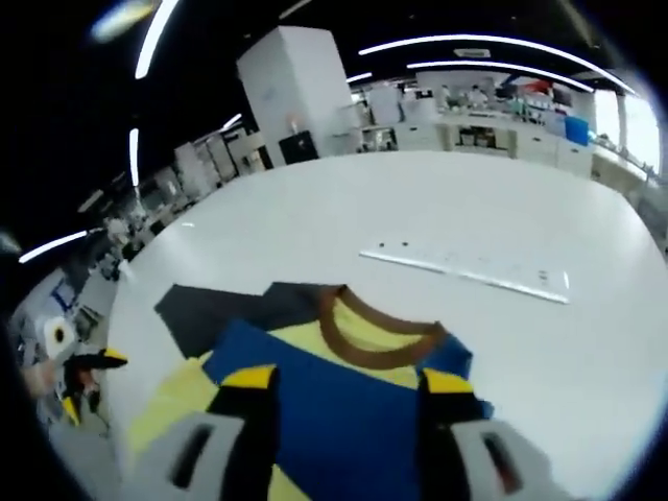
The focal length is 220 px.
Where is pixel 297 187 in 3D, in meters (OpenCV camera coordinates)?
(-0.161, -0.281, 0.703)

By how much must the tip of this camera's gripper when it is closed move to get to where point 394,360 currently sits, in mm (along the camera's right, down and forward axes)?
(33, 27, 56)

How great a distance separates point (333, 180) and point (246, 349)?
57.2 centimetres

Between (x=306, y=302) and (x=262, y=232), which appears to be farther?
(x=262, y=232)

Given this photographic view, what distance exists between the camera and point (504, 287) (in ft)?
0.678

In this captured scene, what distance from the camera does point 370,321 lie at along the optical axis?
0.223m

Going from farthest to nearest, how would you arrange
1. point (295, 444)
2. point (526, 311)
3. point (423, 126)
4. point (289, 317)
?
point (423, 126), point (289, 317), point (526, 311), point (295, 444)

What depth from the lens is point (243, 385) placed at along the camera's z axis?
0.271 ft

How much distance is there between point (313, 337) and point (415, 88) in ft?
21.618

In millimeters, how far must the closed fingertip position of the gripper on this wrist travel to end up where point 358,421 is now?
71

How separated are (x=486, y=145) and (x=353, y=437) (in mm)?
4826

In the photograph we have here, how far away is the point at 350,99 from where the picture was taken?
240.4cm

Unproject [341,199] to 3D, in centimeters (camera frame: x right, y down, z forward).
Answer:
(-0.8, -16.5, 50.4)

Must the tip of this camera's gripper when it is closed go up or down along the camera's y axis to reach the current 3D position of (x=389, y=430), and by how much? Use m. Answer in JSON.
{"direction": "down", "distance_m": 0.070}

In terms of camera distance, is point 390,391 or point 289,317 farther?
point 289,317

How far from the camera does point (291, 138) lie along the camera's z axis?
6.991ft

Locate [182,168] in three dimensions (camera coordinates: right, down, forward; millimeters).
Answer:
(-4083, -2535, 3943)

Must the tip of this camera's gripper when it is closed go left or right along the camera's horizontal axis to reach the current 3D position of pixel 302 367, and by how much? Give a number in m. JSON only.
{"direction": "left", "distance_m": 0.053}

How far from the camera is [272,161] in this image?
2.751 metres

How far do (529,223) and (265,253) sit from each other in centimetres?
48.8

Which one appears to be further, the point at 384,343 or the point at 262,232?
the point at 262,232

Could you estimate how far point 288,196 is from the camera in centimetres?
64.1

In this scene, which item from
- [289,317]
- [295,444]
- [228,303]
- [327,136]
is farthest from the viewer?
[327,136]

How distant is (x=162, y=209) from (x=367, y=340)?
5.507 metres

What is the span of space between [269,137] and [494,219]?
10.029 feet

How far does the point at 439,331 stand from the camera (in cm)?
19.0

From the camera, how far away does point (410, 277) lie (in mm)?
262
